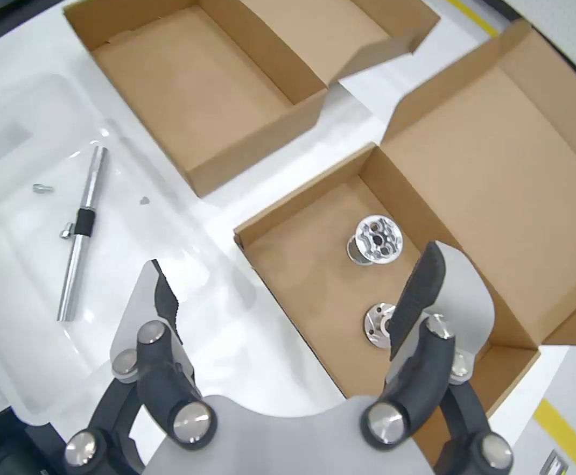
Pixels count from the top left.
the white table at 217,219 distance to camera (centimetres)	34.1
distance camera to the small flanged nut at 376,327 (centimetres)	30.0
pixel 575,204 depth value (centimetres)	29.9
pixel 311,231 depth (centimetres)	33.8
viewer distance to pixel 317,318 (centimetres)	31.3
depth margin pixel 140,75 over pixel 496,459 (centimetres)	32.1
